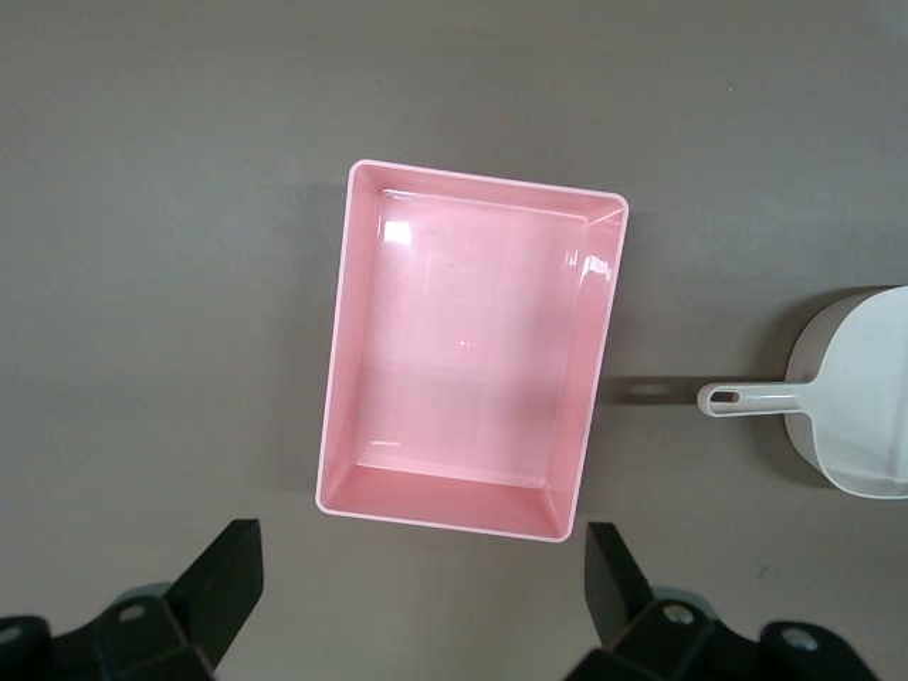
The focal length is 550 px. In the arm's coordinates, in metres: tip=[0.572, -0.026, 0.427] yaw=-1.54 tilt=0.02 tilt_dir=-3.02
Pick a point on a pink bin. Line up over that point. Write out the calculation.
Pink bin: at (463, 355)
Where the gripper would land: (448, 361)
Gap right in the image ≈ 0.015 m
Gap up in the image ≈ 0.007 m
Image right, in the arm's axes = (cos(yaw), sin(yaw)) = (cos(-1.54), sin(-1.54)) = (0.031, -1.000)
Image up, in the arm's axes = (-sin(yaw), cos(yaw)) = (1.000, 0.031)
Move = gap right × image right + gap up × image up = 0.015 × (0.031, -1.000) + 0.007 × (1.000, 0.031) = (0.007, -0.015) m
New position = tip + move = (0.572, -0.026) + (0.007, -0.015) = (0.579, -0.041) m
Distance to move = √(0.007² + (-0.015)²) = 0.017 m
Lined up before moving (within 0.02 m)? 0.017 < 0.02, so yes
